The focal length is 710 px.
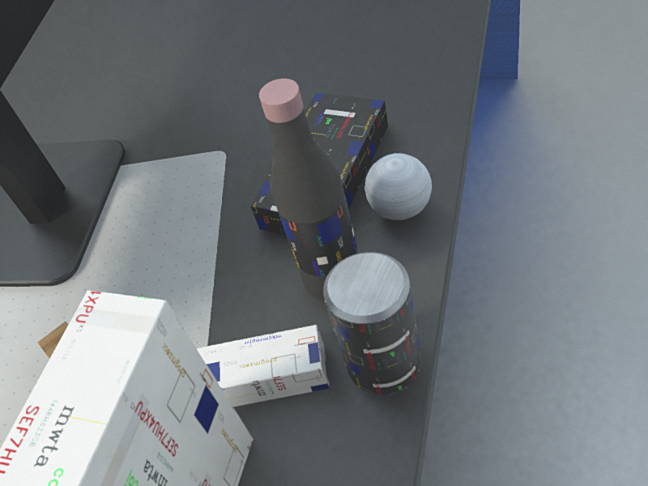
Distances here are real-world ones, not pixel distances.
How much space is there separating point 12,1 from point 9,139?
17.2cm

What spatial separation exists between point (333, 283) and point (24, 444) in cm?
24.1

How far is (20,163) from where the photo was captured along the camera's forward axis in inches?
29.83

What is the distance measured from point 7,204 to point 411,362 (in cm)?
53.6

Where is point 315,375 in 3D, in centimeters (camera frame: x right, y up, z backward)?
(-0.7, -11.2, -60.0)

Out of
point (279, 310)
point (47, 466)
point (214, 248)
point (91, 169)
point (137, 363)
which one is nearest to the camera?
point (47, 466)

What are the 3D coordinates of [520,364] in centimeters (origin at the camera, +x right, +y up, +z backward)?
(39.7, -24.5, -143.1)

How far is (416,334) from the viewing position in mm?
579

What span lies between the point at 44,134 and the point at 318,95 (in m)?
0.381

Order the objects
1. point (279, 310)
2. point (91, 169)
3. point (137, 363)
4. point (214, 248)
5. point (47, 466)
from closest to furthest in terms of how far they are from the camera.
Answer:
point (47, 466) → point (137, 363) → point (279, 310) → point (214, 248) → point (91, 169)

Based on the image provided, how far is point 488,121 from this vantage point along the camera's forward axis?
189.0 cm

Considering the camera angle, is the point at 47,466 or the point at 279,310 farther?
the point at 279,310

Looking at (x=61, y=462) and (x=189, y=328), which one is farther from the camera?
(x=189, y=328)

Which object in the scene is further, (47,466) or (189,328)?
(189,328)

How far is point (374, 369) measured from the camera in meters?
0.570

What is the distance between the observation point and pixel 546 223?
164.0 cm

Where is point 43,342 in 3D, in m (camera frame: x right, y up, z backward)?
(-0.266, -0.094, -0.670)

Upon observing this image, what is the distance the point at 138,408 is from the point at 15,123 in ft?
1.488

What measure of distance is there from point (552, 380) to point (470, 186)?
0.552 m

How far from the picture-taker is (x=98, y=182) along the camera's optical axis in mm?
835

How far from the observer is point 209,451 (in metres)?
0.522

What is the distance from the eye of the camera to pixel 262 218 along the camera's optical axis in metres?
0.735

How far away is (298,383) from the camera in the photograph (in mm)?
607
